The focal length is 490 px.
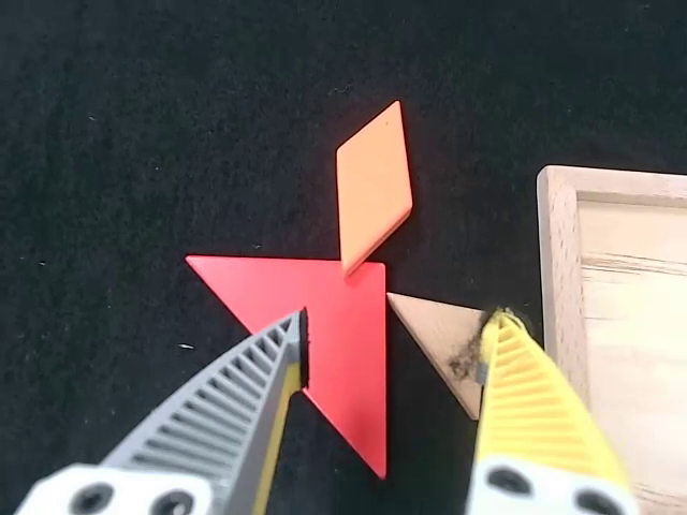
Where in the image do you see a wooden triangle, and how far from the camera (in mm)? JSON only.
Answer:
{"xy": [443, 335], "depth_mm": 165}

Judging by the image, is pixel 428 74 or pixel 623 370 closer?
pixel 623 370

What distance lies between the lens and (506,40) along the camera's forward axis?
0.20m

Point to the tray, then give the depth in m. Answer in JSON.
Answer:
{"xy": [561, 269], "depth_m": 0.169}

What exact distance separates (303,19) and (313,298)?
0.12 metres

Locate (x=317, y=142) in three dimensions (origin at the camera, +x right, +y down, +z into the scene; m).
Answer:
(-0.006, -0.043, 0.191)

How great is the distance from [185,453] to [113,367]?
93mm

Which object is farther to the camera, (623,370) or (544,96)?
(544,96)

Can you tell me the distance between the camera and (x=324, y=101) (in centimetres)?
19.6

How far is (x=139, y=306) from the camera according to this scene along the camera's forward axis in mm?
168

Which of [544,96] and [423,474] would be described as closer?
[423,474]

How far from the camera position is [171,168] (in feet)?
0.61

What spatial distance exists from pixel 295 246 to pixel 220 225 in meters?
0.03

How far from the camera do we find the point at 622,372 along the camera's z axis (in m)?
0.16

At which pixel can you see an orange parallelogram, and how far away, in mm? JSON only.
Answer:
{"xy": [374, 184], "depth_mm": 177}

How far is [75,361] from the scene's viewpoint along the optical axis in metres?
0.16

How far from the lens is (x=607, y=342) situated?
0.17 m

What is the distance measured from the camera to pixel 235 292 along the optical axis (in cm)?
16.9

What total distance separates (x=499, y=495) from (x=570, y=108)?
16.7 cm

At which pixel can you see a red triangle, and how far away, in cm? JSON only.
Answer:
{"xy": [326, 322], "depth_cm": 16.5}

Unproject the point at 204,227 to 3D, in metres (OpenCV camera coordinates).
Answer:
(-0.047, -0.009, 0.179)
